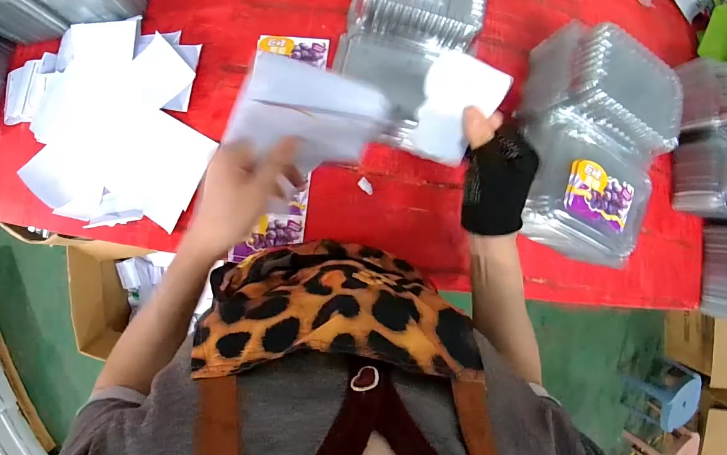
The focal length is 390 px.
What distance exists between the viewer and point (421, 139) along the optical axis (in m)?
0.331

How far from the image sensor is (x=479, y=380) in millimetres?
233

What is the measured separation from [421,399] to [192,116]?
0.532 meters

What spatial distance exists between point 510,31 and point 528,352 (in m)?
0.535

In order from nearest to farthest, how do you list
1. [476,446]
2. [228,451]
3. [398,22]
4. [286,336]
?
[228,451]
[476,446]
[286,336]
[398,22]

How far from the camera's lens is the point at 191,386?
19.7cm

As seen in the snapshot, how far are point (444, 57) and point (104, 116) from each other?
54.5 cm

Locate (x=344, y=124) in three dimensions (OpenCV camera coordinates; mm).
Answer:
(-15, -89, 325)

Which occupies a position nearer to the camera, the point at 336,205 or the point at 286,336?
the point at 286,336

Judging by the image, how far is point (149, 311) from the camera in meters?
0.320

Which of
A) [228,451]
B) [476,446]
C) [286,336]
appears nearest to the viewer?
[228,451]

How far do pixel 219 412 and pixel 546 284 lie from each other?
0.597 m

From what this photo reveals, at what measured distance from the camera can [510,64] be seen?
597 mm

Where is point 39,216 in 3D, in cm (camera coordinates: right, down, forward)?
(-58.6, -2.3, 51.7)

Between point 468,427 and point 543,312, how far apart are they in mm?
1886

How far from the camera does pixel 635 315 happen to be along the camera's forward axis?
1.799m

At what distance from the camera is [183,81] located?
20.45 inches

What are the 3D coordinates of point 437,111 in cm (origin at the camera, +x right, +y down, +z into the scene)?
(6.4, -9.9, 31.7)

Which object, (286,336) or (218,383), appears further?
(286,336)

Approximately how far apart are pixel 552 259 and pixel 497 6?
465 millimetres

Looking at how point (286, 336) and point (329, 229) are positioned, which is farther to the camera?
point (329, 229)

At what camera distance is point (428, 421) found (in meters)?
0.198

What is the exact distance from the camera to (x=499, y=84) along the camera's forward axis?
0.952 ft
